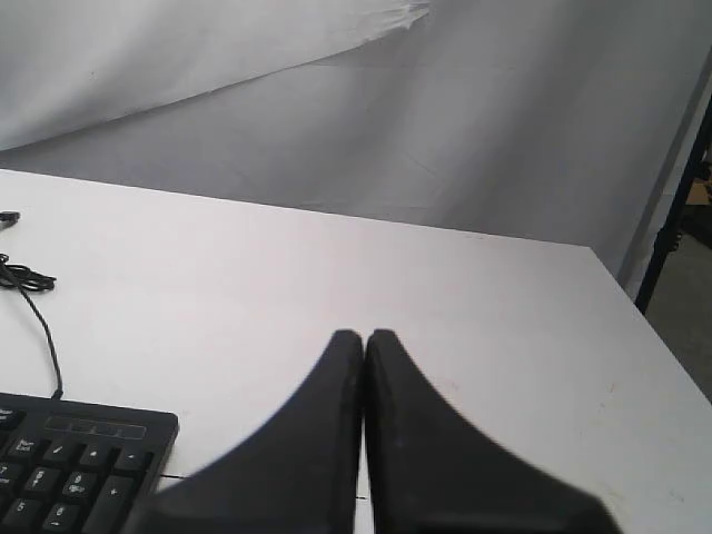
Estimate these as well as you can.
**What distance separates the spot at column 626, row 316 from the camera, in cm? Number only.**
57.6

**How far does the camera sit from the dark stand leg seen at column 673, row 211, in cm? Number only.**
101.3

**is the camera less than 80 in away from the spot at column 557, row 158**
Yes.

